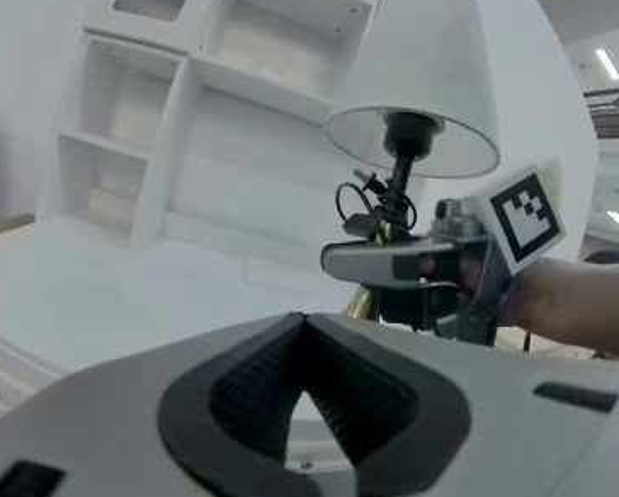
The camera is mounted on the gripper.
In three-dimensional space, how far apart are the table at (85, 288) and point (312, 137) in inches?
29.1 inches
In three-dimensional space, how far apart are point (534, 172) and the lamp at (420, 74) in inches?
4.6 inches
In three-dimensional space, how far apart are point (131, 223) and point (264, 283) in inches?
18.2 inches
